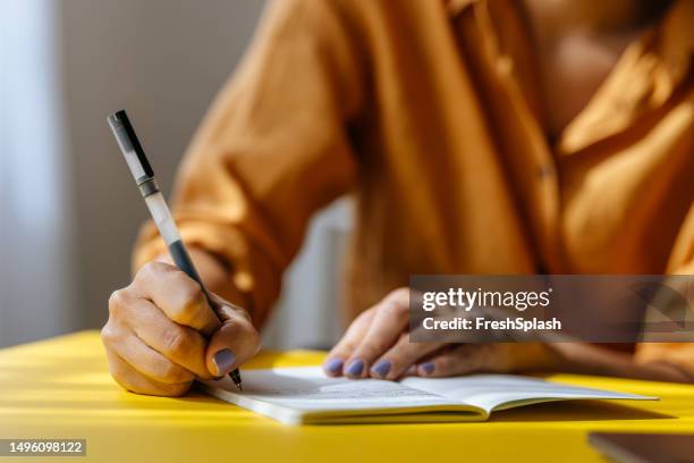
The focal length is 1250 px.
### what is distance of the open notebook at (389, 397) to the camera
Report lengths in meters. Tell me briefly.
The depth of the open notebook at (389, 397) is 0.637 meters.

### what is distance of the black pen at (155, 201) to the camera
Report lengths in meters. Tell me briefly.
The depth of the black pen at (155, 201) is 0.673 meters.

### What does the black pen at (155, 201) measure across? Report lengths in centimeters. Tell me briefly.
The black pen at (155, 201) measures 0.9 centimeters across.

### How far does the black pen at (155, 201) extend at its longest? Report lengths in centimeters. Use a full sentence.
In real life, the black pen at (155, 201) is about 16.0 centimeters long.

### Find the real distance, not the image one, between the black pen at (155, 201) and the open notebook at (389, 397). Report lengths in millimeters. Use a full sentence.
The straight-line distance between the black pen at (155, 201) and the open notebook at (389, 397) is 164 millimeters.

